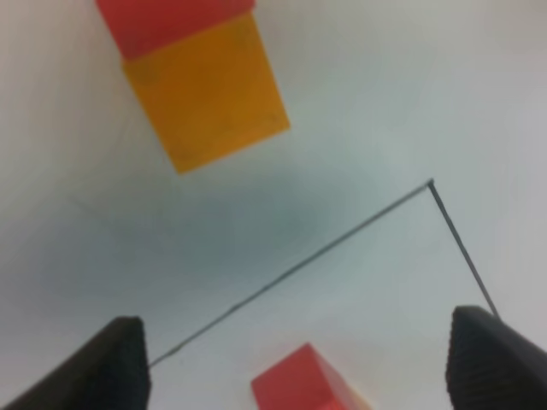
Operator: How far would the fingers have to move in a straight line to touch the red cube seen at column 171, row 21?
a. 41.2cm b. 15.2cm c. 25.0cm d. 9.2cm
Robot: d. 9.2cm
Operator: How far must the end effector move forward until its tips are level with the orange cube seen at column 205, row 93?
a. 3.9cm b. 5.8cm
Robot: b. 5.8cm
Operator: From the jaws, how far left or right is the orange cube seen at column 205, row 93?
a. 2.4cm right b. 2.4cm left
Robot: b. 2.4cm left
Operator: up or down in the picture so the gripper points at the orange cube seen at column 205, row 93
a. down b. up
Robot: b. up
